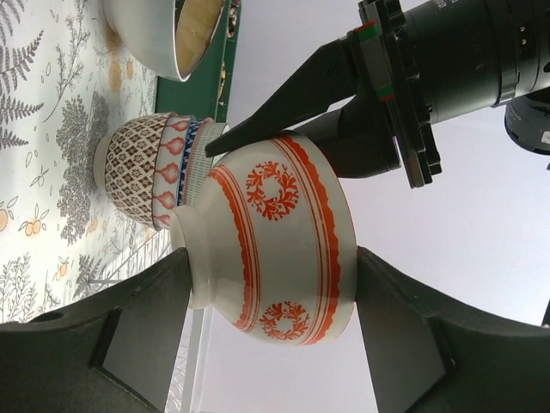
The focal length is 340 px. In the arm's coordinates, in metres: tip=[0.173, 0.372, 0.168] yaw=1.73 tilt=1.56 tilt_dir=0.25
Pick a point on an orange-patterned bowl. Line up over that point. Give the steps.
Orange-patterned bowl: at (266, 232)
Going straight down, the gripper lands at: (175, 244)
Offset right in the picture ≈ 0.019 m
Offset up in the picture ≈ 0.005 m
Picture right, in the arm's axes = (cos(yaw), sin(yaw)) = (cos(1.73), sin(1.73)) = (-0.159, 0.987)
Picture up, in the arm's axes = (-sin(yaw), cos(yaw)) = (-0.987, -0.159)
Move = offset right × picture right + offset up × picture up = 0.019 × (-0.159, 0.987) + 0.005 × (-0.987, -0.159) = (-0.008, 0.018) m
New position = tip + move = (0.173, 0.372) + (-0.008, 0.018) = (0.165, 0.390) m
Length of the move = √((-0.008)² + 0.018²) = 0.01970 m
Lined up before the move (within 0.02 m)? 0.01970 < 0.02, so yes
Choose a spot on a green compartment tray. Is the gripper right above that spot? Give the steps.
Green compartment tray: at (195, 96)
Going straight down, the gripper lands at: (175, 244)
Offset right in the picture ≈ -0.107 m (as if seen from straight overhead; perspective puts the point's pixel right of the landing spot)
Offset up in the picture ≈ -0.339 m (as if seen from straight overhead; perspective puts the point's pixel above the landing spot)
Picture right, in the arm's axes = (cos(yaw), sin(yaw)) = (cos(1.73), sin(1.73)) = (-0.159, 0.987)
Picture up, in the arm's axes = (-sin(yaw), cos(yaw)) = (-0.987, -0.159)
Move = offset right × picture right + offset up × picture up = -0.107 × (-0.159, 0.987) + (-0.339) × (-0.987, -0.159) = (0.352, -0.052) m
New position = tip + move = (0.173, 0.372) + (0.352, -0.052) = (0.525, 0.320) m
Length of the move = √(0.352² + (-0.052)²) = 0.356 m
Lined up (within 0.02 m)? 0.356 ≥ 0.02, so no
